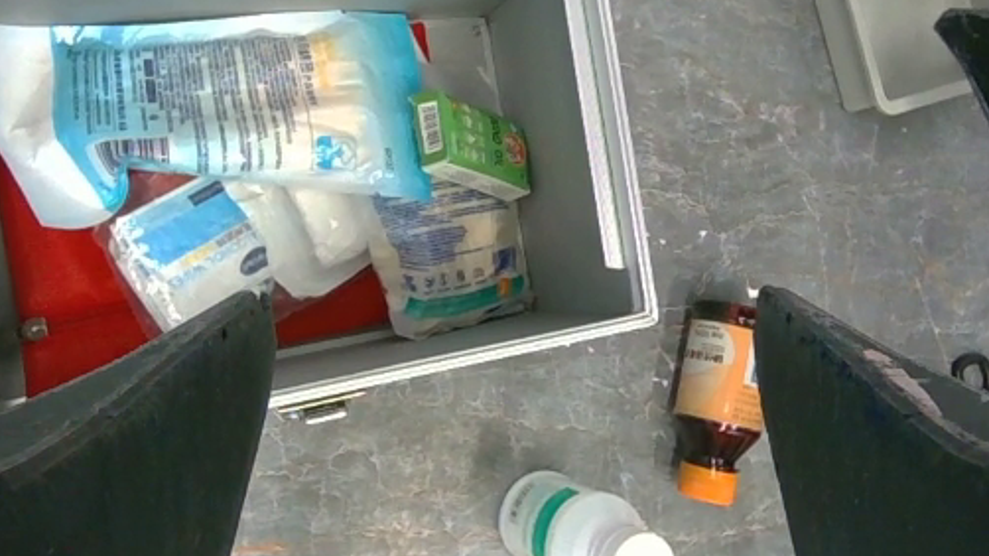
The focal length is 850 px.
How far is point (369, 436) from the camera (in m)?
0.39
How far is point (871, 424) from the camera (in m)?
0.10
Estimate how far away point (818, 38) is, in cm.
51.5
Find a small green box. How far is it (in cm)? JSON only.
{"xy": [469, 140], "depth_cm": 36.7}
